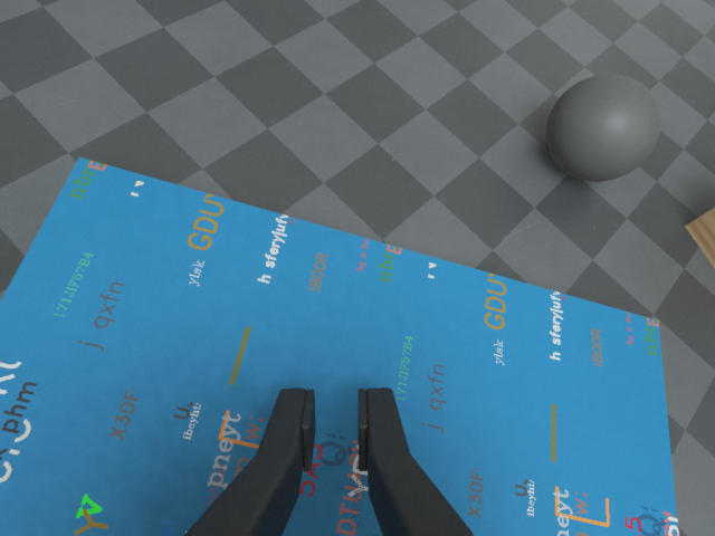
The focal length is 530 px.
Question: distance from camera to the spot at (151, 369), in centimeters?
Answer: Its depth is about 14.5 cm.

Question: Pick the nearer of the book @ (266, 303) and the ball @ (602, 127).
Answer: The book, it seems.

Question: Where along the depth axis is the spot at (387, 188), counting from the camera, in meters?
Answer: Approximately 0.206 m.

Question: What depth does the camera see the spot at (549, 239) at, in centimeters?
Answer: Close to 21.4 cm.

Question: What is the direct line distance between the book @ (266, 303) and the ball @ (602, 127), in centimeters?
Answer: ~14.1 cm

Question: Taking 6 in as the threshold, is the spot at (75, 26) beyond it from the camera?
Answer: yep

